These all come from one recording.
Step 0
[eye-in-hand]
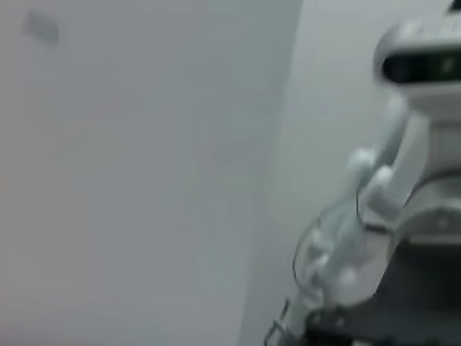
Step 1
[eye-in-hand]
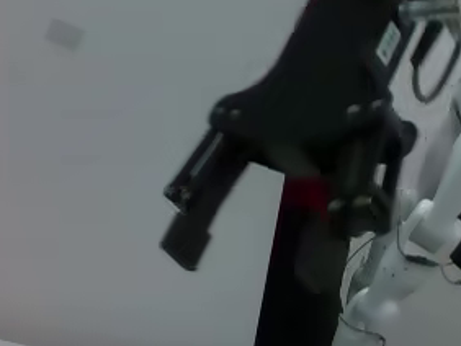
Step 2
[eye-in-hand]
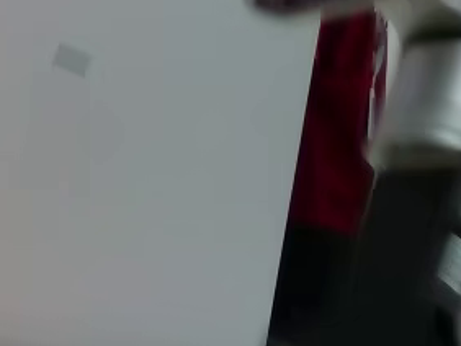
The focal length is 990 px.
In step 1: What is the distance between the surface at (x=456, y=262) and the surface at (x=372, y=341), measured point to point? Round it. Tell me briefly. The distance is about 0.3m.
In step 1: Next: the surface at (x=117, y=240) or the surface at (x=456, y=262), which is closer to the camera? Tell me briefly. The nearer one is the surface at (x=117, y=240).
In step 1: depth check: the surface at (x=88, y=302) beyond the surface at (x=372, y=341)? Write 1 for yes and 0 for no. 0
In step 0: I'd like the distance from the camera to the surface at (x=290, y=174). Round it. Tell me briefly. About 2.6m from the camera.
